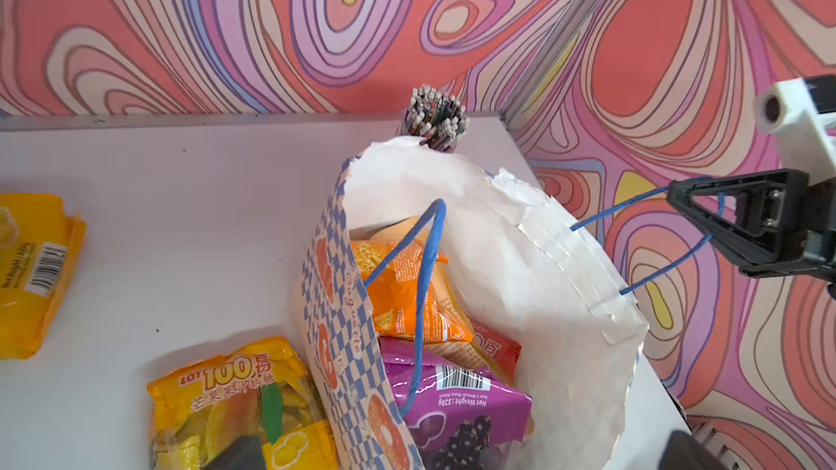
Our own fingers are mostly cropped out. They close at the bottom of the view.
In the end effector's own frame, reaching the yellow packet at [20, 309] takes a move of 361 mm left, 117 mm down and 215 mm forward.
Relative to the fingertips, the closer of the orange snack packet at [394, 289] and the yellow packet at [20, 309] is the orange snack packet.
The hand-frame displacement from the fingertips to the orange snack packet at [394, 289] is 52 mm left, 122 mm down and 246 mm forward.
